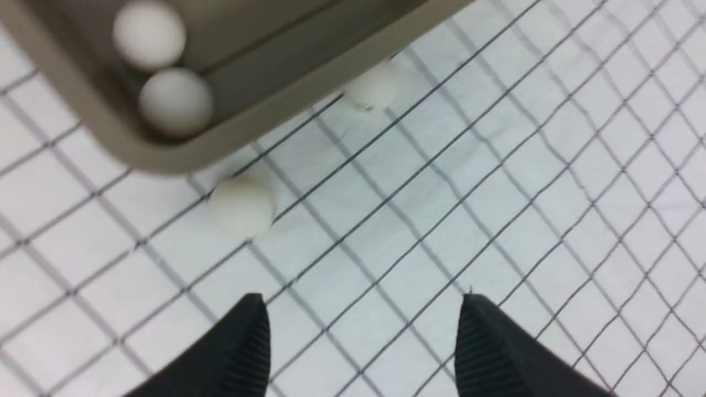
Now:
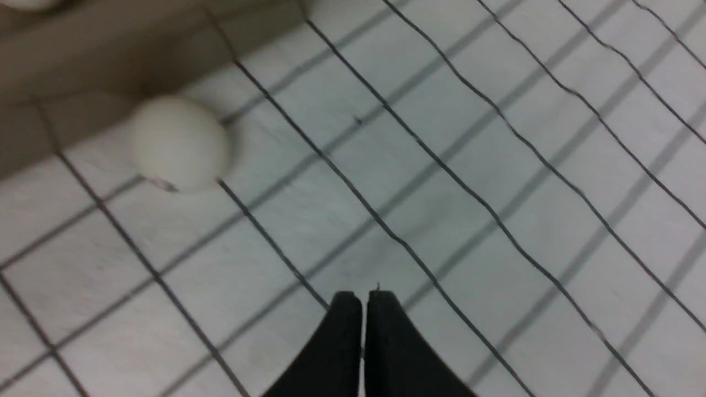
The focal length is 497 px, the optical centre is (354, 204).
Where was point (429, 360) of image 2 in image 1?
on the gripper
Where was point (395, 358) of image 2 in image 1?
on the gripper
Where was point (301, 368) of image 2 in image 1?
on the gripper
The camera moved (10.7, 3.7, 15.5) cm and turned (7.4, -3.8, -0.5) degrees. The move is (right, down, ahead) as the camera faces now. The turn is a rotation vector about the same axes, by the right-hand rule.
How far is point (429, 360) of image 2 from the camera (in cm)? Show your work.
In image 1: it moves with the camera, so can't triangulate
Depth by eye: about 8.6 cm
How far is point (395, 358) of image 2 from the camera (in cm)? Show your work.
In image 1: it moves with the camera, so can't triangulate
Depth by eye: about 8.6 cm
